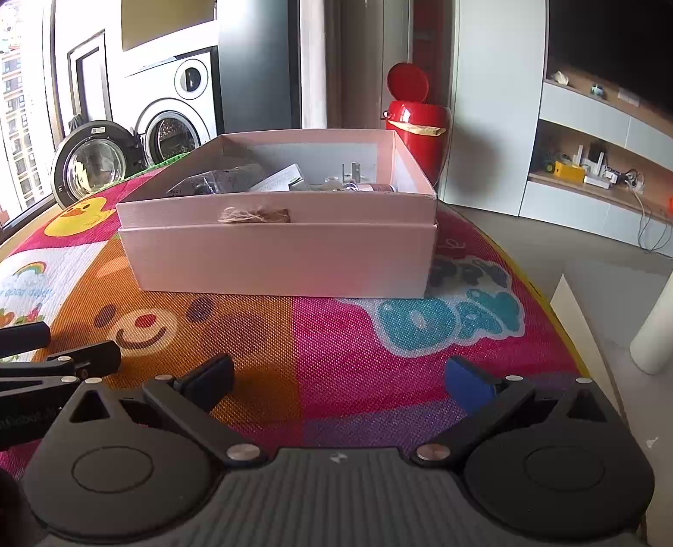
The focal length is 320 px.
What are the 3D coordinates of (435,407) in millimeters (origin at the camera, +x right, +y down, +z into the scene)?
(46, 61, 134)

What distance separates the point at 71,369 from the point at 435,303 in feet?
0.673

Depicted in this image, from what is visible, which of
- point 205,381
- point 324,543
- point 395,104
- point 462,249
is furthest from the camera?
point 395,104

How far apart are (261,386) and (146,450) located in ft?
0.323

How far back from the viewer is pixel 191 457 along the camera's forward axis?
0.050m

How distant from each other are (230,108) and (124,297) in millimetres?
1204

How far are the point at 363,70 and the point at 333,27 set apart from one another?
0.823 feet

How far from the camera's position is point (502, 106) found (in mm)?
1242

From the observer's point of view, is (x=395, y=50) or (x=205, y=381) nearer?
(x=205, y=381)

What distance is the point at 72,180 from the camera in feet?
3.709

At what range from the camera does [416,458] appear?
5.4cm

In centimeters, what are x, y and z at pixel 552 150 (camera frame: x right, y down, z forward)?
(126.6, -73.2, 147.9)

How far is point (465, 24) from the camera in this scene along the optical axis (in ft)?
3.509

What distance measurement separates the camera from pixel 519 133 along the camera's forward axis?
4.221ft

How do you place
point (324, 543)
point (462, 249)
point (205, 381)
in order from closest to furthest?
1. point (324, 543)
2. point (205, 381)
3. point (462, 249)

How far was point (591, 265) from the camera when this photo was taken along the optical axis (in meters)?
0.446

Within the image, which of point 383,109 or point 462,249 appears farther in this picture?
point 383,109

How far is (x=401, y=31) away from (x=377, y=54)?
167 mm

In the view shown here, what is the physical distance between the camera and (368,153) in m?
0.331

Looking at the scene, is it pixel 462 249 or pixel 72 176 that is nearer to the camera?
pixel 462 249

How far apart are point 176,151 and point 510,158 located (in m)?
1.671

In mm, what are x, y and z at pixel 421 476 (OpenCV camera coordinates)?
(15, 37, 48)

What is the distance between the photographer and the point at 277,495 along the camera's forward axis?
0.043 m
